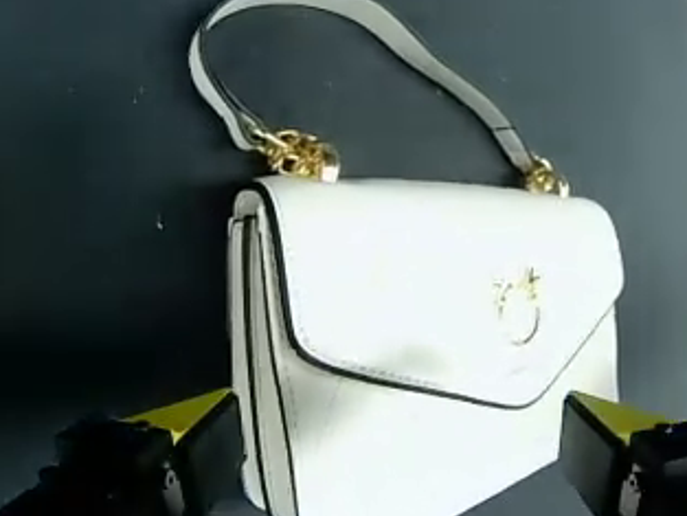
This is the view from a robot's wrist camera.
* **lens-to-white handle at (376, 18) distance (centimeters):** 19.4
* **lens-to-small gold clasp at (516, 301) distance (centimeters):** 18.0
* **lens-to-point (635, 345) distance (centimeters):** 35.0
